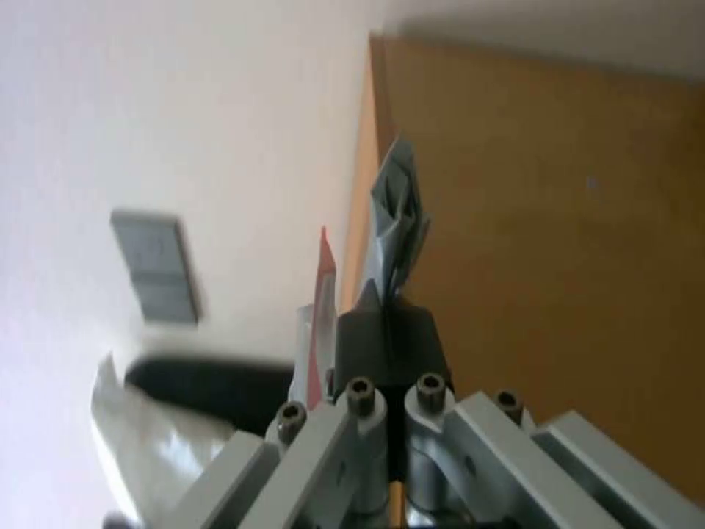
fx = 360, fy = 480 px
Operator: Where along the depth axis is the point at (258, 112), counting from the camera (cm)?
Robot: The point at (258, 112) sits about 40.3 cm away.
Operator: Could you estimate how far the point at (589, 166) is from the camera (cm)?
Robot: Estimated at 26.9 cm.
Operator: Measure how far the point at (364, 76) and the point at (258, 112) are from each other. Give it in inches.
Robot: ~4.9 in
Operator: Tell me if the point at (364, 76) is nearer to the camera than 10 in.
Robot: no
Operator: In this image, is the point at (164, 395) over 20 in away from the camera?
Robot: yes
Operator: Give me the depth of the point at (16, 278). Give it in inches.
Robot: The depth is 21.5 in.
